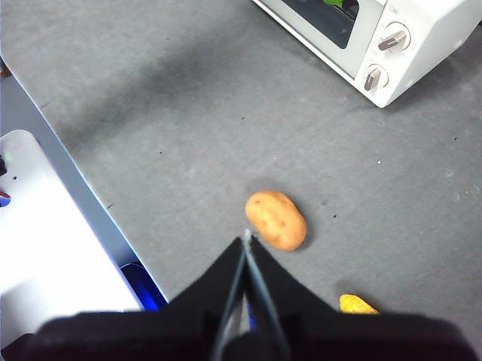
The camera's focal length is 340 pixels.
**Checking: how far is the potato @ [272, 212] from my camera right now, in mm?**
440 mm.

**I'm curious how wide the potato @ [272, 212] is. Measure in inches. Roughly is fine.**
2 in.

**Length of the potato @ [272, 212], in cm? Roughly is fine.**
9 cm.

